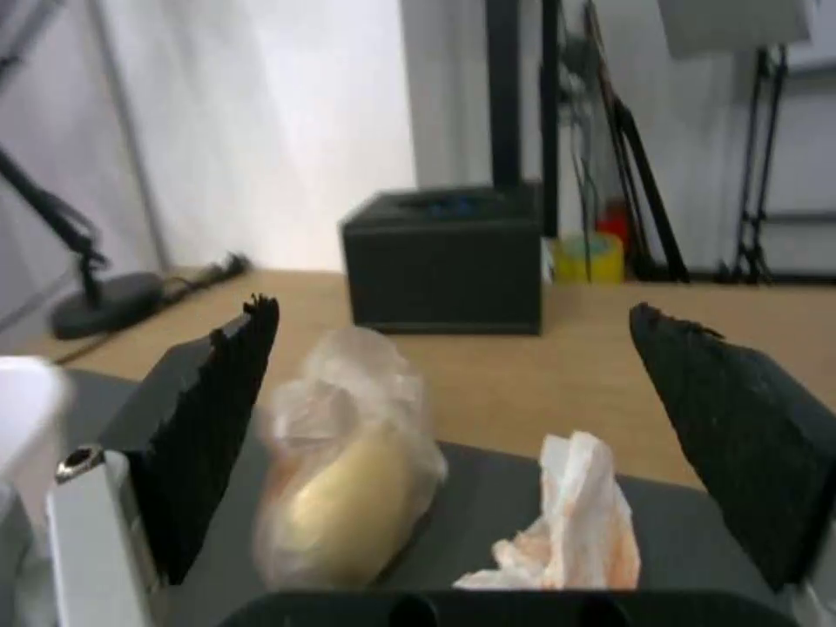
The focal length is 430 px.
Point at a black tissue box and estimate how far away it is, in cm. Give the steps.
Pixel: (439, 259)
Endpoints: (345, 260), (540, 260)
Size in the image = 540 - 345 = 195 px
Real size ≈ 18.8 cm
Distance = focal length · real size / size in the image = 430 · 18.8 / 195 = 41.5 cm
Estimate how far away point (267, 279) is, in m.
0.667
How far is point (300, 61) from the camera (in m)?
0.585
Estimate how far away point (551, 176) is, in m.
1.143
